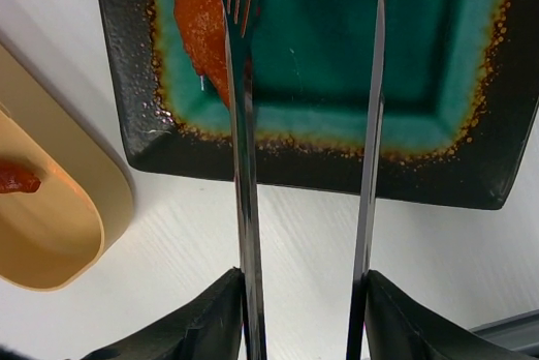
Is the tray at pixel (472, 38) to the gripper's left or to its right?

right

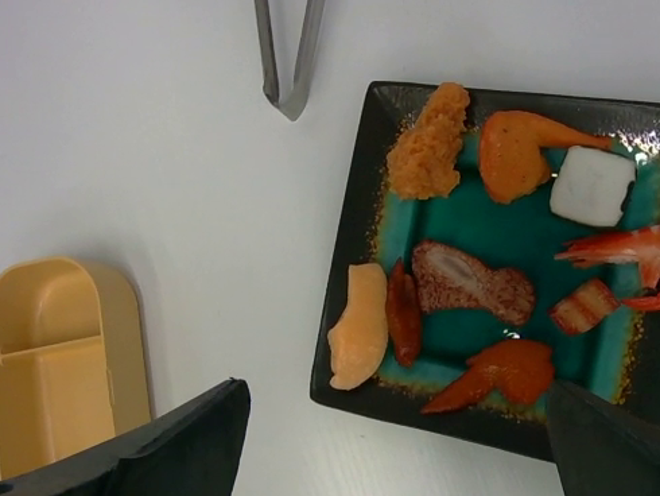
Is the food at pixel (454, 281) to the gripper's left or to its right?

right

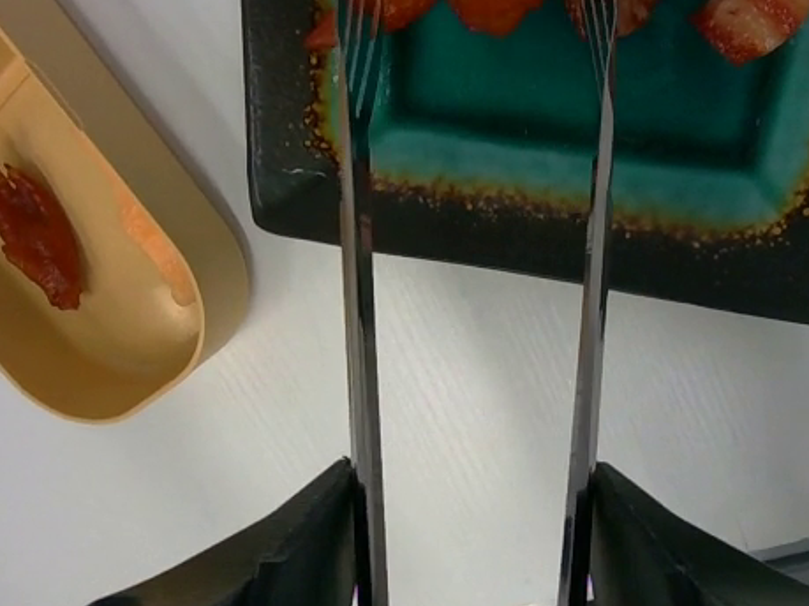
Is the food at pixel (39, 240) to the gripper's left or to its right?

left

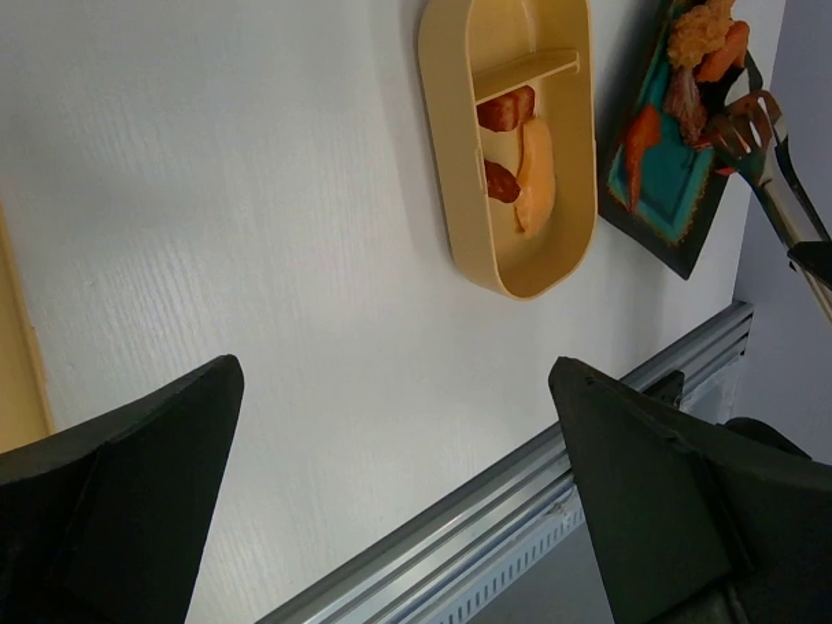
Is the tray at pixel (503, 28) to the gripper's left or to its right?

right

